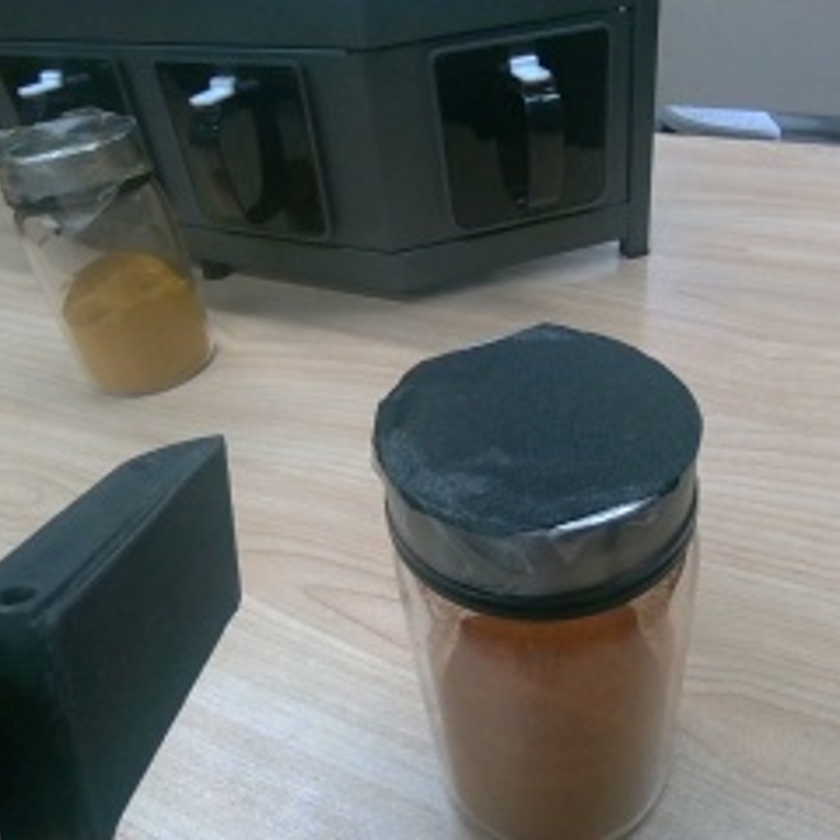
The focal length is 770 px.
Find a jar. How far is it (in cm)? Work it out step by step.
Position in the image: (537, 428)
Edge pixels: (400, 582), (694, 582)
Size in pixels = 694 − 400 = 294 px
Actual size ≈ 4.9 cm
Distance from the camera = focal length × actual size / size in pixels = 770 × 4.9 / 294 = 12.8 cm
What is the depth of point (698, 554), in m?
0.232
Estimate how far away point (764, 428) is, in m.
0.278
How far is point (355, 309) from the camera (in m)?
0.372
